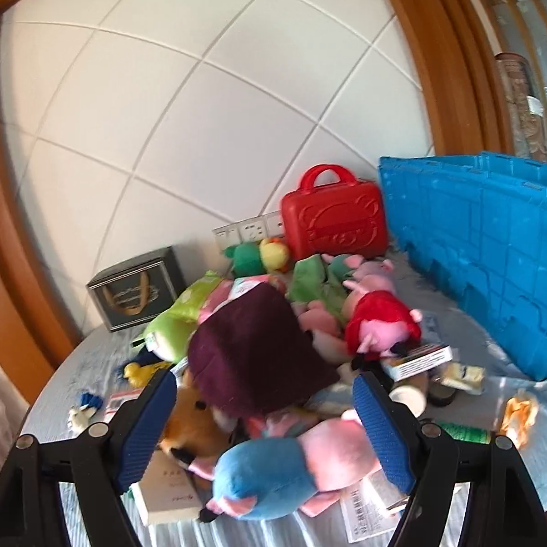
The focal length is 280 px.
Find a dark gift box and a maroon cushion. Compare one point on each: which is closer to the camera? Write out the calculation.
Dark gift box: at (130, 292), depth ≈ 76.0 cm
Maroon cushion: at (251, 358), depth ≈ 33.9 cm
Depths: 33.9 < 76.0
Closer to the camera: maroon cushion
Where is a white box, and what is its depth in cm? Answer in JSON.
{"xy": [166, 495], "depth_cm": 26.8}
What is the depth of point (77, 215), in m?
0.74
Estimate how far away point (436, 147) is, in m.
0.75
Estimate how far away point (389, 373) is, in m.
0.34
